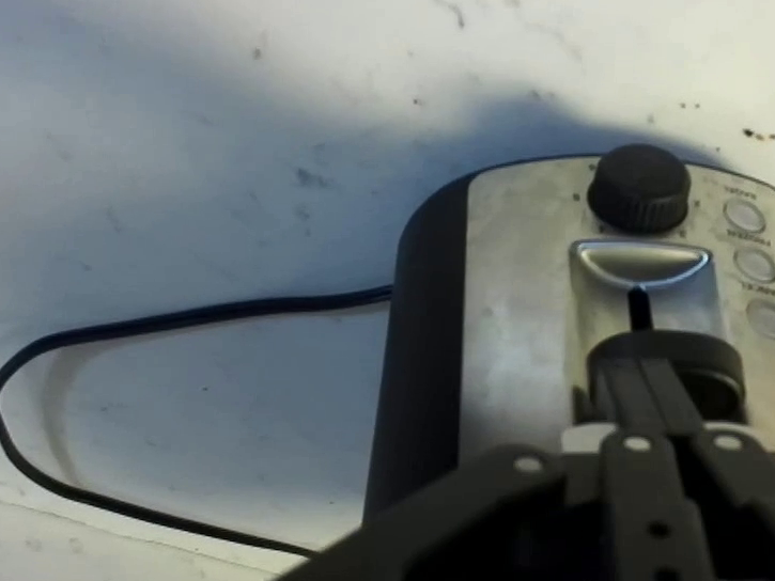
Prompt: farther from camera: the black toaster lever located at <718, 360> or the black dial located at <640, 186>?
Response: black dial

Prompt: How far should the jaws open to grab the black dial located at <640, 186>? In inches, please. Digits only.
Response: 1.1

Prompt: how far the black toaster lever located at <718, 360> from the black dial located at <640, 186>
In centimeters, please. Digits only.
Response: 5.9

